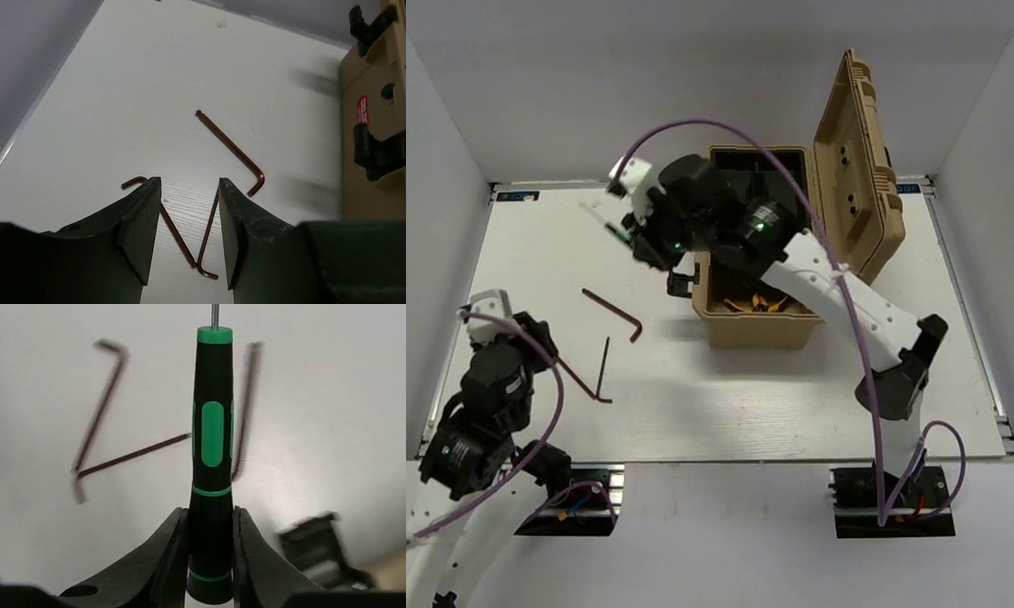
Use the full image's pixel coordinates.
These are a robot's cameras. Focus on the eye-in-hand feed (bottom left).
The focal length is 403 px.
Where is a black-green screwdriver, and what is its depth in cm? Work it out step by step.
Pixel: (211, 426)
Edge pixels: (193, 412), (231, 412)
Span in the image = 231 − 193 = 38 px
True span ≈ 1.2 cm
Depth = focal length × true span ÷ span in the image = 403 × 1.2 ÷ 38 = 12.7 cm
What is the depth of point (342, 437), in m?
0.48
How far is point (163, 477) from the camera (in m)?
0.46
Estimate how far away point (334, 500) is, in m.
0.47
